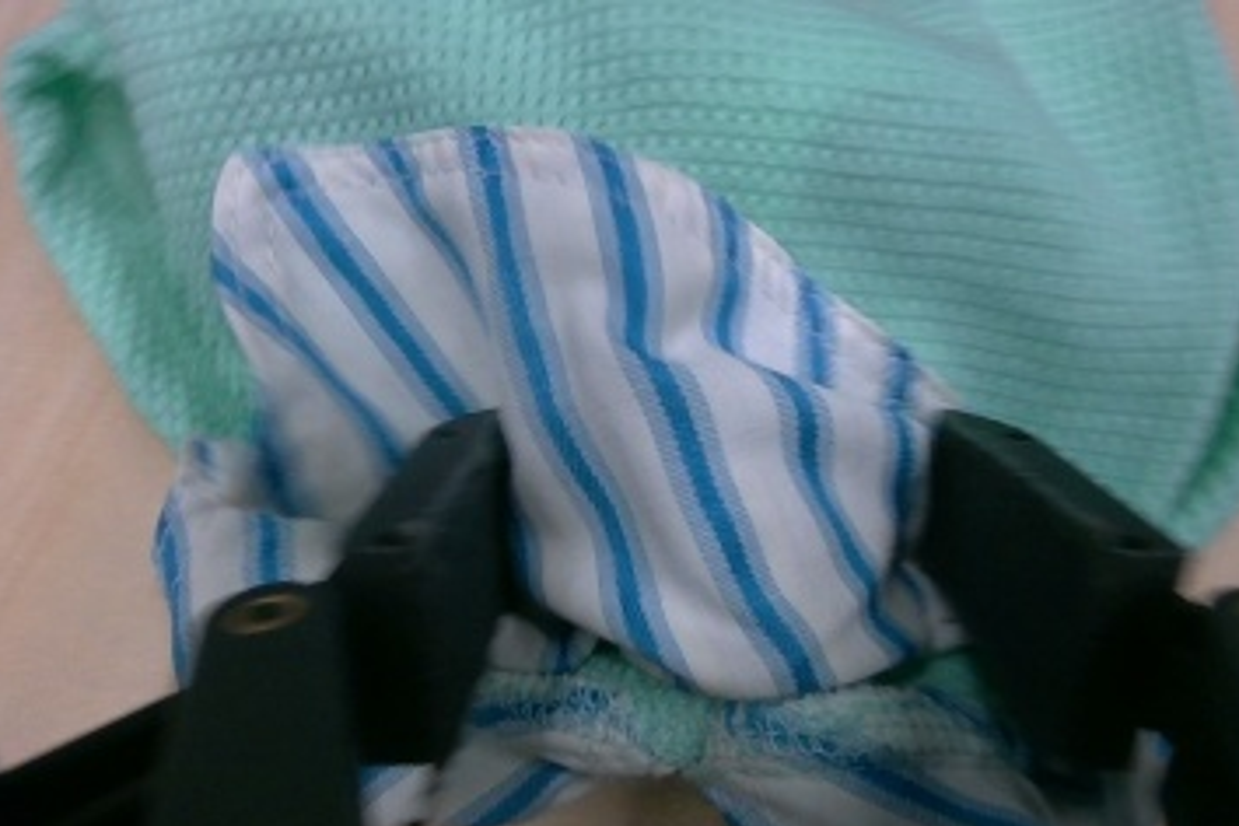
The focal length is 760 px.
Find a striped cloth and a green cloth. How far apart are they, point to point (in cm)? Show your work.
Striped cloth: pixel (470, 271), depth ≈ 8.7 cm
Green cloth: pixel (981, 152), depth ≈ 9.0 cm
Gap across the image ≈ 6.2 cm
Depth gap = 9.0 - 8.7 = 0.3 cm
Straight-line distance = sqrt(gap across the image^2 + depth gap^2) = sqrt(6.2^2 + 0.3^2) = 6.2 cm
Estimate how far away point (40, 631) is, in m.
0.108
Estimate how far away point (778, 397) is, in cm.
8.5
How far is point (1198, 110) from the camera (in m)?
0.095
